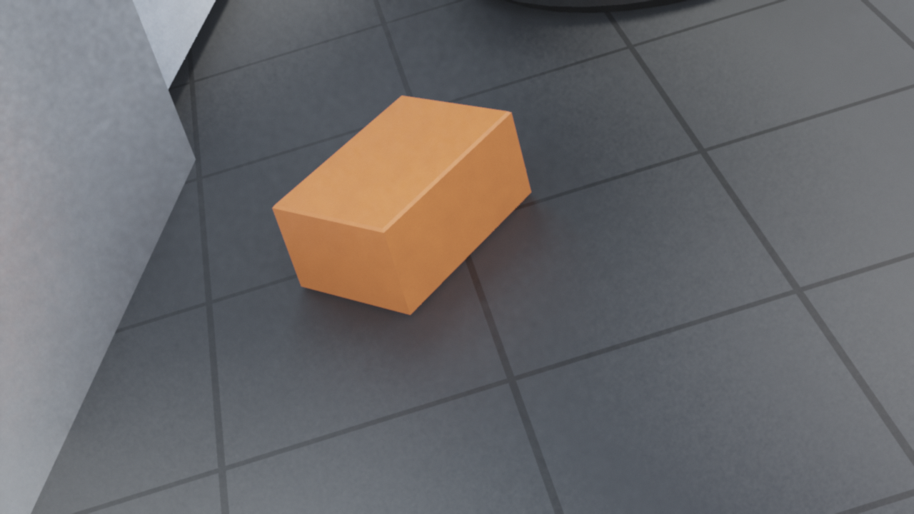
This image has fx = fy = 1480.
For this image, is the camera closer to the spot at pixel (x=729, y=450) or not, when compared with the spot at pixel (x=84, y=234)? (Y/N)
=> Y
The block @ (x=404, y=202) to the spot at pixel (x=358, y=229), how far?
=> The spot at pixel (x=358, y=229) lies at a distance from the block @ (x=404, y=202) of about 0.4 inches.
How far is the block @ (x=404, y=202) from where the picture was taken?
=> The range from the camera to the block @ (x=404, y=202) is 11.9 inches.
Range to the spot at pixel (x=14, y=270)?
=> Measured from the camera, the spot at pixel (x=14, y=270) is 11.5 inches away.
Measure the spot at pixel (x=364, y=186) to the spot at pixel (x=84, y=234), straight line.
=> In the real scene, the spot at pixel (x=364, y=186) and the spot at pixel (x=84, y=234) are separated by 2.5 inches, point to point.
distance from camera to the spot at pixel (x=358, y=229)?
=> The depth of the spot at pixel (x=358, y=229) is 11.8 inches.
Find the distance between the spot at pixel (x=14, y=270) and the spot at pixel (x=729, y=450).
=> The direct distance between the spot at pixel (x=14, y=270) and the spot at pixel (x=729, y=450) works out to 5.6 inches.
